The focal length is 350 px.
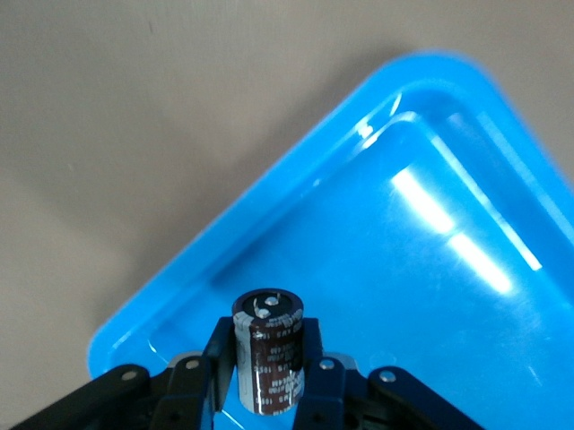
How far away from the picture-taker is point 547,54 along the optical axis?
0.169 meters

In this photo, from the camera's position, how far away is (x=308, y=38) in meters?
0.173

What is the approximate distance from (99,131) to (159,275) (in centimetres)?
8.8

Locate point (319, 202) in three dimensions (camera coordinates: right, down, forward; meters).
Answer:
(0.016, -0.009, 0.189)

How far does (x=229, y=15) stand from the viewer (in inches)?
6.77

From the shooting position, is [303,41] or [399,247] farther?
[399,247]

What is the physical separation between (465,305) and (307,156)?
0.432 ft

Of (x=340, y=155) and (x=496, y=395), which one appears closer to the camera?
(x=340, y=155)

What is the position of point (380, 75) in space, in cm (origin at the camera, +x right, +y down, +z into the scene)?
(3.8, -6.0, 14.4)

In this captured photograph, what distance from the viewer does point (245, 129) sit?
187 mm

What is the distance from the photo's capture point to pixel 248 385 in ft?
0.466

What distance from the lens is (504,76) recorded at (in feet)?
0.566

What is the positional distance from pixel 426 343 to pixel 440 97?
143 mm

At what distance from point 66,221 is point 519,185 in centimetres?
24.6

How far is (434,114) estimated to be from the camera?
164mm

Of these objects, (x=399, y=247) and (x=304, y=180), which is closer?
(x=304, y=180)

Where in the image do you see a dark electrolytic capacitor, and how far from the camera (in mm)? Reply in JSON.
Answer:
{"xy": [271, 351], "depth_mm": 136}

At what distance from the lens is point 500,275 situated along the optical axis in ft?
0.640
